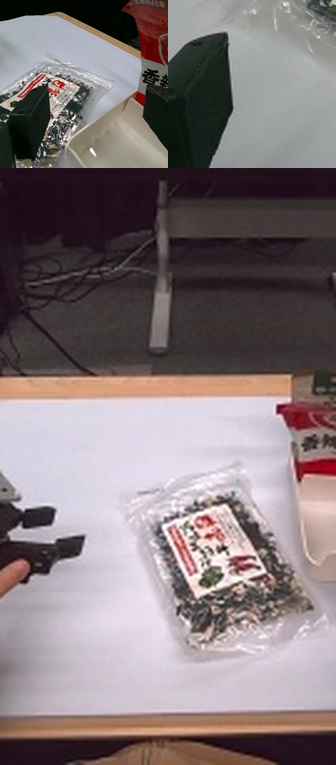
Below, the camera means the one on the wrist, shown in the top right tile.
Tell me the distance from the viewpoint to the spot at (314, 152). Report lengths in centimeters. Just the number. 19.7
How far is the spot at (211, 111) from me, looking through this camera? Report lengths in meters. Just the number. 0.093
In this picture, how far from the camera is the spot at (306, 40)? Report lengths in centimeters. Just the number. 23.4
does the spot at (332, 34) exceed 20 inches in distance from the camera nope
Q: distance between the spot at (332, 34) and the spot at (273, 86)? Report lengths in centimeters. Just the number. 5.5
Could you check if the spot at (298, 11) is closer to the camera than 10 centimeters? nope
